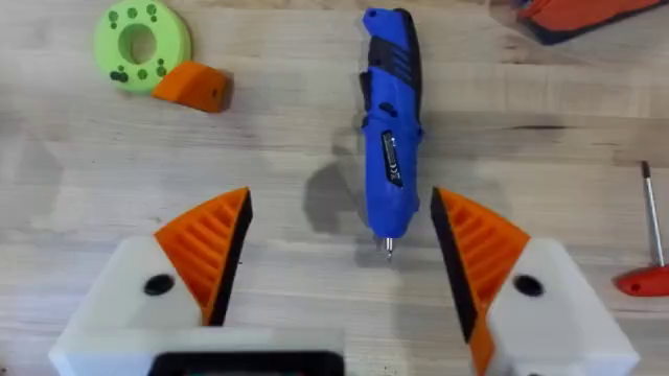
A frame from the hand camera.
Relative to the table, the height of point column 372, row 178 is 4 cm.
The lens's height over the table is 38 cm.
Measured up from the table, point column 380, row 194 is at 4 cm.
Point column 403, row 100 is 4 cm above the table.
